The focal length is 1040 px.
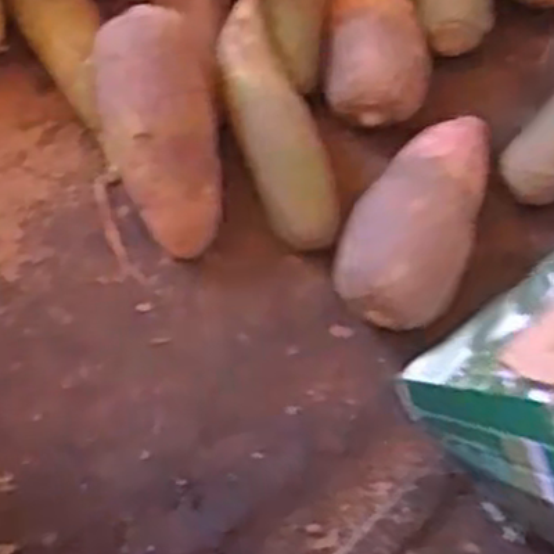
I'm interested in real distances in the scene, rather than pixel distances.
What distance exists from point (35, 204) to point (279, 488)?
25.7 centimetres

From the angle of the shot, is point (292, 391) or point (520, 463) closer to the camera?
point (520, 463)

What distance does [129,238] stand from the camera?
71.4cm

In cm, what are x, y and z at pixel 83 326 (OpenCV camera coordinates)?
(-12.9, 3.3, 69.3)

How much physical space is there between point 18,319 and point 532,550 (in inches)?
14.36

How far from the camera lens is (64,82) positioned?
0.72m

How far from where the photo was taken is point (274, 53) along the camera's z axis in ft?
2.38

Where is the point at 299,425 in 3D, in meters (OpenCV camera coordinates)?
(0.015, 0.096, 0.680)

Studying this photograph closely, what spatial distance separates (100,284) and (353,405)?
187mm

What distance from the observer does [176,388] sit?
685mm

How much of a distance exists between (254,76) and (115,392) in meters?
0.23

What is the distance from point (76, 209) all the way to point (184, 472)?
19.7 cm

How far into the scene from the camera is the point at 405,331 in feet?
2.30

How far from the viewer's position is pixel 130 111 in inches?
26.07

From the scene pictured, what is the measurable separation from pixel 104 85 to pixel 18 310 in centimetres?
16.2

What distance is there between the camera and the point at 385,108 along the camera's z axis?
0.71m

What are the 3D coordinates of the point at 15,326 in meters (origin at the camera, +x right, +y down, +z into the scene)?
(-0.175, 0.033, 0.690)

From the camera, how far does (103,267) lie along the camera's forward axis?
0.70m

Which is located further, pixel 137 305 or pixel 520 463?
pixel 137 305

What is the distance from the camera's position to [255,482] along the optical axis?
66.6 centimetres

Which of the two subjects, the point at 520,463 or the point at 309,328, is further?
the point at 309,328

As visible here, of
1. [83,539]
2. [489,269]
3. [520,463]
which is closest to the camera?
[520,463]

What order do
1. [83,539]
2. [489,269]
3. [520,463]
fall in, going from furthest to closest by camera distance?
[489,269], [83,539], [520,463]
